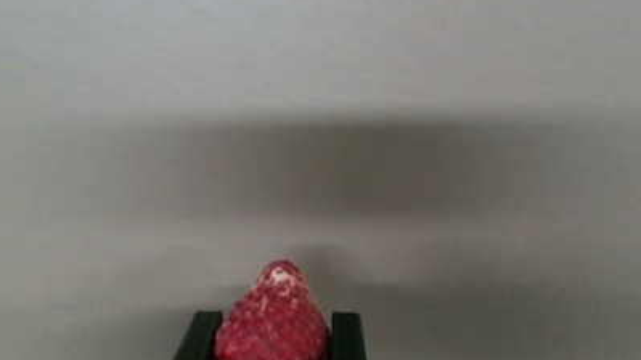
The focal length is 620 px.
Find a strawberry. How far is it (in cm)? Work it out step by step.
Pixel: (272, 339)
Edge pixels: (212, 348), (330, 348)
Apparent size = 330 - 212 = 118 px
Real size ≈ 2.7 cm
Distance from the camera = focal length * real size / apparent size = 620 * 2.7 / 118 = 14.2 cm
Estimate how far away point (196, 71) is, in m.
0.189
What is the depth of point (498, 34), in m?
0.188
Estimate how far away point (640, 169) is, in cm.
19.3
